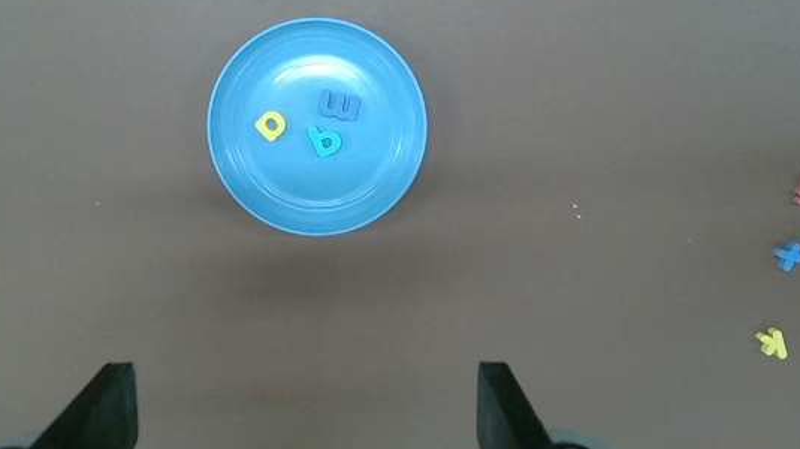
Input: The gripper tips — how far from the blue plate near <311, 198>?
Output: Close to 386 mm.
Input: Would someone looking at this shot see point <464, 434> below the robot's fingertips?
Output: Yes.
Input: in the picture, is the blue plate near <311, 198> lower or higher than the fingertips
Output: The blue plate near <311, 198> is higher in the picture.
